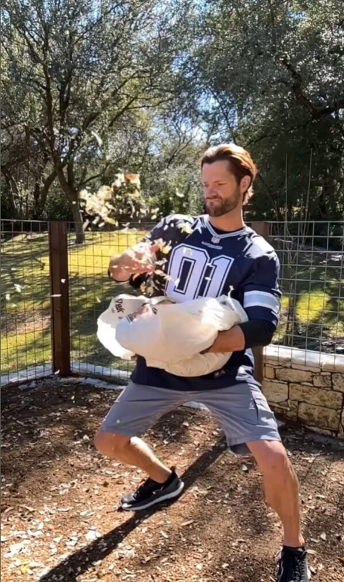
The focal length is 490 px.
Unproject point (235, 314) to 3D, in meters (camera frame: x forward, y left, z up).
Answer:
(1.69, -0.22, -0.08)

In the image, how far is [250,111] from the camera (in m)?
9.16

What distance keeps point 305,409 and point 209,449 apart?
0.77 metres

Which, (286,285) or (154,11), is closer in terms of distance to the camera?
(286,285)

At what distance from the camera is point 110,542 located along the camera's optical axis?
2117mm

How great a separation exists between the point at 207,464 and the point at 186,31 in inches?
391

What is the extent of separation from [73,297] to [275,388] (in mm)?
4272

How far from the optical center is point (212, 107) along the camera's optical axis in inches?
385

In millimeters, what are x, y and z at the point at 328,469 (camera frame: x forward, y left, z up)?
(2740, -876, -1000)

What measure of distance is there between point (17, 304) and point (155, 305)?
18.2 ft

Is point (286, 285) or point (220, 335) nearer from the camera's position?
point (220, 335)

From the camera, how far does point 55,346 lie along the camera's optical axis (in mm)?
4148

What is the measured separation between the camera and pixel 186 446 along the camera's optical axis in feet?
9.77

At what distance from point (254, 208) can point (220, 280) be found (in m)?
11.4

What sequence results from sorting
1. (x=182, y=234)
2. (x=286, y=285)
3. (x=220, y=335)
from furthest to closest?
(x=286, y=285) → (x=182, y=234) → (x=220, y=335)

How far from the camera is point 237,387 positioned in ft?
6.04

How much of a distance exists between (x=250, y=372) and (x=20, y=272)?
5971 mm

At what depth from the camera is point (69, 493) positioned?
251 cm

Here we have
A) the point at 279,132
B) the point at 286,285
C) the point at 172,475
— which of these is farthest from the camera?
the point at 279,132

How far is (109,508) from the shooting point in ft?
7.80

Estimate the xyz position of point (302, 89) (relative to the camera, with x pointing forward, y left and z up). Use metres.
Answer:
(8.54, -2.29, 3.52)

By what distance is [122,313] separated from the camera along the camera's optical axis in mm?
1971

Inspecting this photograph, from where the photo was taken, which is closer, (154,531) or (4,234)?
(154,531)
